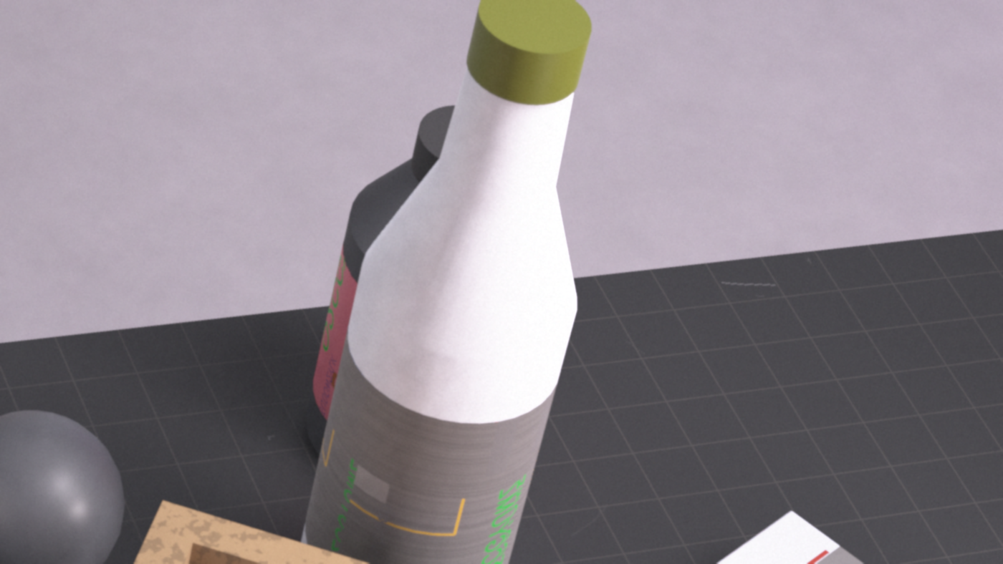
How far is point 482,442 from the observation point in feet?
3.468

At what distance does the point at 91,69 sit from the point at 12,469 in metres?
1.485

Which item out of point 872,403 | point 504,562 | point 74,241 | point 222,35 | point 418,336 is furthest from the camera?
point 222,35

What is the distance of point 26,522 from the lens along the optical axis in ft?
3.589

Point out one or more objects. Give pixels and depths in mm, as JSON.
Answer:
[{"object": "bottle", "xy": [461, 317], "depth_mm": 1031}]

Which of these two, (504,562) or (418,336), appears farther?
(504,562)

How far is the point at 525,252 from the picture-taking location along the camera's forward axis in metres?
1.028

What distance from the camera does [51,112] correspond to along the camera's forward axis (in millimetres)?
2520

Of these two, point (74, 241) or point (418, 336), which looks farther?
point (74, 241)

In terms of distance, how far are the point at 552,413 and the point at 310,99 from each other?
136.5 cm

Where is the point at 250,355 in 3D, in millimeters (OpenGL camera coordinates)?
(-80, -23, -1229)

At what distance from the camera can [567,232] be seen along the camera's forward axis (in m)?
2.527

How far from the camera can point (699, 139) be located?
2631 mm

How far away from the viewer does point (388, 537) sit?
108.0 cm

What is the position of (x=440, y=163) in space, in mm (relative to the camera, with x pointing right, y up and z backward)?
(-16, 32, -1028)

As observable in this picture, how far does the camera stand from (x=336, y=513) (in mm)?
1089

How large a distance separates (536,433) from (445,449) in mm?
30

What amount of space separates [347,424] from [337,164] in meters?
1.469
